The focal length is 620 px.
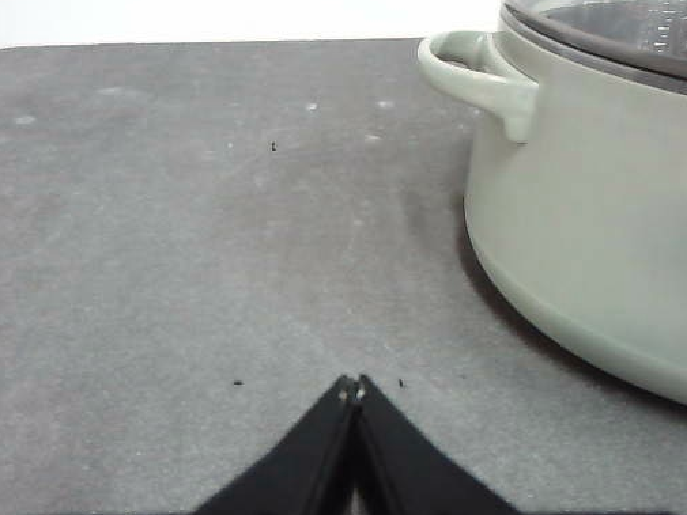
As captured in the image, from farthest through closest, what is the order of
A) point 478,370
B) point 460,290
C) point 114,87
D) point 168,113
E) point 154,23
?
1. point 154,23
2. point 114,87
3. point 168,113
4. point 460,290
5. point 478,370

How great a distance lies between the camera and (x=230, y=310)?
314 mm

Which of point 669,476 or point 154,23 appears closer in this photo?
point 669,476

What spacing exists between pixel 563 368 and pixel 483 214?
0.261 ft

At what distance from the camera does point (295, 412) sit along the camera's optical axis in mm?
258

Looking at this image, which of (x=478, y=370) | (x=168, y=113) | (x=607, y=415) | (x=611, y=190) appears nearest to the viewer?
(x=611, y=190)

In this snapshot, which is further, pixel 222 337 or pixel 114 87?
pixel 114 87

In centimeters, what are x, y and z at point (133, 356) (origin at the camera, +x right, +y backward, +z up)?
(-9.7, -28.8, -4.6)

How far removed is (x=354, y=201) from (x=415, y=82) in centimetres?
23.3

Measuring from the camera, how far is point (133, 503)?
22.5cm

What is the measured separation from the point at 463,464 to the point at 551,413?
0.047 meters

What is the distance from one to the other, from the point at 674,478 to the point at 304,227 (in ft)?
0.765

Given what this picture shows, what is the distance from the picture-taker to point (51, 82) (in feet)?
1.975

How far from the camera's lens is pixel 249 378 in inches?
10.82

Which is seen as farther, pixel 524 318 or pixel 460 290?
pixel 460 290

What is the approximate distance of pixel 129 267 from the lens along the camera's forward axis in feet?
1.135

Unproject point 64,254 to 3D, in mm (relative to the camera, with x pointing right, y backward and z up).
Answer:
(-159, -357, 1)

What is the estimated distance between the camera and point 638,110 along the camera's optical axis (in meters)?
0.199

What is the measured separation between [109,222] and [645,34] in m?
0.328

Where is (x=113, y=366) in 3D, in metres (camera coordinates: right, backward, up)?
(-0.105, -0.283, -0.050)

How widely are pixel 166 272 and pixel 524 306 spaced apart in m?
0.191

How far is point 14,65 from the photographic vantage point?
2.131ft

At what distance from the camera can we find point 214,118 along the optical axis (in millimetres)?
522
